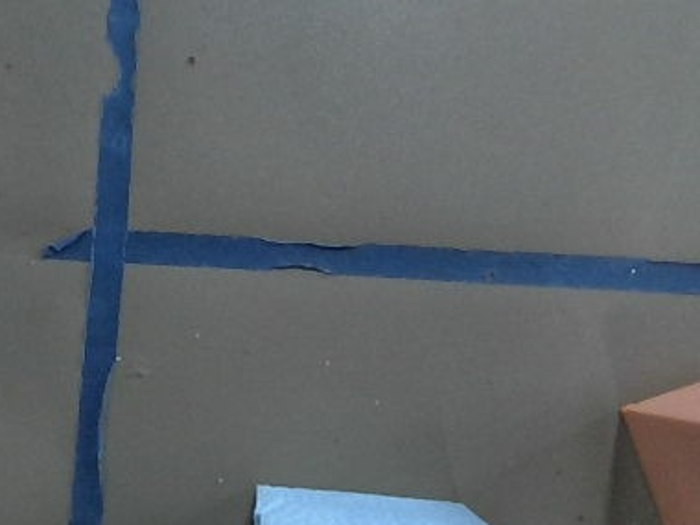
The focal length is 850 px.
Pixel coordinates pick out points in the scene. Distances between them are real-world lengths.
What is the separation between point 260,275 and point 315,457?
0.181 feet

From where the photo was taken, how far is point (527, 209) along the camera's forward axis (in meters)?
0.258

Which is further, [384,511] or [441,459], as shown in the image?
[441,459]

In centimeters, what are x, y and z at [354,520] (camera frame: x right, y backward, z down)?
(0.1, -20.6, 6.2)

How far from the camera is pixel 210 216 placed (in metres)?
0.248

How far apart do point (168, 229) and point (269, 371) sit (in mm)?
51

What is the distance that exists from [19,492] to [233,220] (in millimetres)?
100

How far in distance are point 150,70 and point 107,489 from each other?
0.123m

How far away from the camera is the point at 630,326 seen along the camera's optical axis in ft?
0.846

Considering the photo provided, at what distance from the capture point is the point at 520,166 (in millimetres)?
258

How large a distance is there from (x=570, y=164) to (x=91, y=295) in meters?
0.146

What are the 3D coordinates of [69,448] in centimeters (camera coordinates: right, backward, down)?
(-8.1, -23.8, 5.4)

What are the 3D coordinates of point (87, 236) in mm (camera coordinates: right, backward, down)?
(-77, -243, -8)

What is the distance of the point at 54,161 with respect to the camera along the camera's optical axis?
0.244 m

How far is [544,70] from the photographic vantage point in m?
0.262

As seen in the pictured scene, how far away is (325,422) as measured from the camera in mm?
246

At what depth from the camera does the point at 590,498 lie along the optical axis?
0.252m

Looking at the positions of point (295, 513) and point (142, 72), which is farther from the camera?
point (142, 72)

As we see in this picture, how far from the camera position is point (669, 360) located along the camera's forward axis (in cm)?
25.8

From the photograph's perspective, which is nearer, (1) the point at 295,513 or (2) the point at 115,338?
(1) the point at 295,513

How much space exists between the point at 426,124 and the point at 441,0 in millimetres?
38
